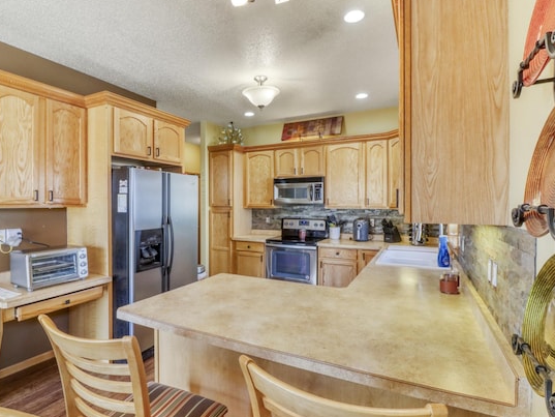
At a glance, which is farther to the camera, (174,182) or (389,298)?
(174,182)

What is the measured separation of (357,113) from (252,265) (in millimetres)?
2610

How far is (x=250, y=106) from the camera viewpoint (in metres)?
4.07

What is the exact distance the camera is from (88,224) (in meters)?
2.76

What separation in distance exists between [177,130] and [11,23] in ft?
5.18

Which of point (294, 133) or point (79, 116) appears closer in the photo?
point (79, 116)

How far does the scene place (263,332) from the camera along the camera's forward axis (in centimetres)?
118

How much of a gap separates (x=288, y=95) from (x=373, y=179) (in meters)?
1.53

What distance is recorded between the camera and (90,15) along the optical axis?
2.07 m

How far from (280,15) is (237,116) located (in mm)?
2443

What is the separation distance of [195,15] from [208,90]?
1373mm

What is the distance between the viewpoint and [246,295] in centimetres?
163

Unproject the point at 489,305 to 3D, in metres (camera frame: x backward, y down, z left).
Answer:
(-1.27, 0.38, -0.82)

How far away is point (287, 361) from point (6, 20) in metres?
2.87

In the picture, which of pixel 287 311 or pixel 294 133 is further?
pixel 294 133

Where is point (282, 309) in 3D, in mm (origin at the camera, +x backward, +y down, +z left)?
(-1428, 463, -21)

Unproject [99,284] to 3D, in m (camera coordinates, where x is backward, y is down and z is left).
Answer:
(-2.58, 0.65, 1.52)

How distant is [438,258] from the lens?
2.50 m

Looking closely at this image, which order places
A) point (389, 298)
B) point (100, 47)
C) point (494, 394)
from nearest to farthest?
point (494, 394) < point (389, 298) < point (100, 47)

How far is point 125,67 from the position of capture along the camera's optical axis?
286 cm

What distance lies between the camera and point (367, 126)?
4.43m

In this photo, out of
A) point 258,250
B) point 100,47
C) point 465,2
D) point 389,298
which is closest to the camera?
point 465,2

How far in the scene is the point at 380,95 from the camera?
12.5 ft
